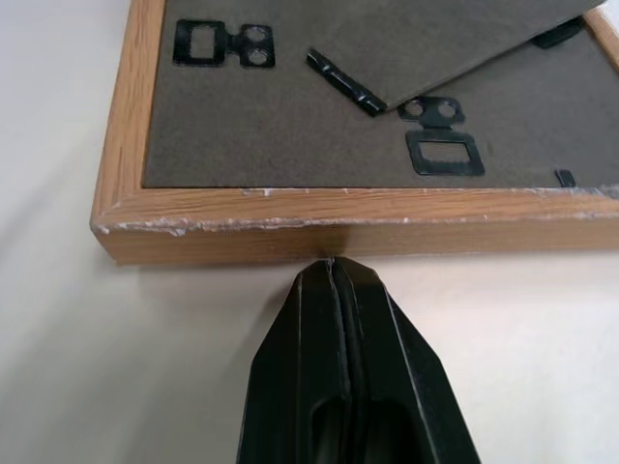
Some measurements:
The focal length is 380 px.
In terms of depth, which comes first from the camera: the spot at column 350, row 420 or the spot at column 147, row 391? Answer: spot at column 350, row 420
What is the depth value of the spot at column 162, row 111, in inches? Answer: 3.8
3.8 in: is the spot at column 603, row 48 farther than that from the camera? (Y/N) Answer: Y
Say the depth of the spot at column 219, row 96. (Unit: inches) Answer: 4.0
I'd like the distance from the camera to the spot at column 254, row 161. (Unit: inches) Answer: 3.7
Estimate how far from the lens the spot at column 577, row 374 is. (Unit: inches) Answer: 4.2
